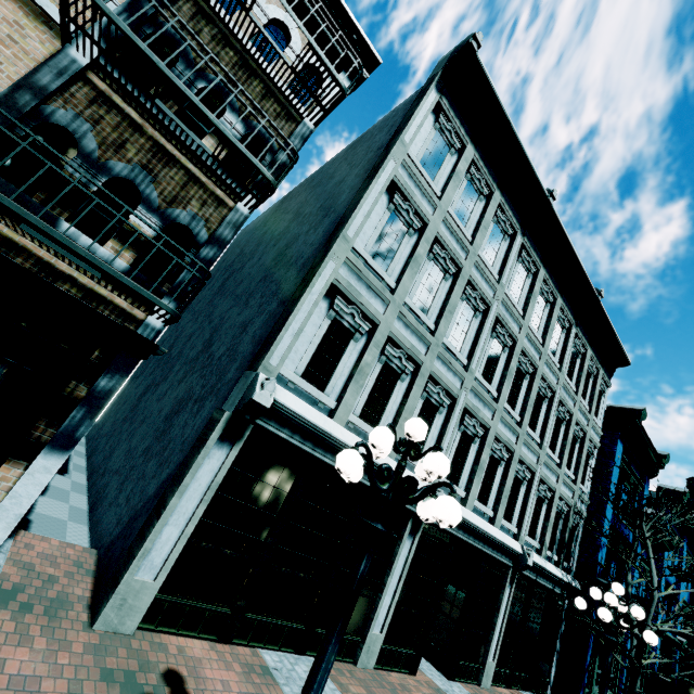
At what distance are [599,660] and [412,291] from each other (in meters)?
16.9

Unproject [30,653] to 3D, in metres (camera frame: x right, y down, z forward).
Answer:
(-3.25, 3.15, 3.57)

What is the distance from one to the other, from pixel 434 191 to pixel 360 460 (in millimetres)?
7784

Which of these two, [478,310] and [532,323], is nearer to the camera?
[478,310]

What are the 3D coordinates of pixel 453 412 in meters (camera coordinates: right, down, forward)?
(2.70, 1.66, 8.77)

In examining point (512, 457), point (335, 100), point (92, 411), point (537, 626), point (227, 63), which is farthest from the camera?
point (537, 626)

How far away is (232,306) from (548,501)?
12.5 meters

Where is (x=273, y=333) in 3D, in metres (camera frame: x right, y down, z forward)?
(-1.29, -0.24, 6.12)

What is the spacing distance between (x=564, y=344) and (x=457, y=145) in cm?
851

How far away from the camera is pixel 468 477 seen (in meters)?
9.38

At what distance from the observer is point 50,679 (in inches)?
134

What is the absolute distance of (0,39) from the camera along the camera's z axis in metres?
4.70

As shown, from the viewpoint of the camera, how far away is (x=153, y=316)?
5.59 m

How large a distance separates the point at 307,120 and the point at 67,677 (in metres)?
9.30

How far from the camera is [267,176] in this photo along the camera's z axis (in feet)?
18.1

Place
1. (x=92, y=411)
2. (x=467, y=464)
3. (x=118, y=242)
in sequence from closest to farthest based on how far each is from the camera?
(x=92, y=411) → (x=118, y=242) → (x=467, y=464)

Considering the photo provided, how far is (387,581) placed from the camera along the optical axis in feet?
24.1

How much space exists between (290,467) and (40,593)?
353 centimetres

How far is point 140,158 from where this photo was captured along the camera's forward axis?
5.66 metres

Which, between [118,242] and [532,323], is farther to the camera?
[532,323]

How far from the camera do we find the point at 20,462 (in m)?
4.72

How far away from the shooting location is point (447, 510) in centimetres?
277

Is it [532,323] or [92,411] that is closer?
[92,411]
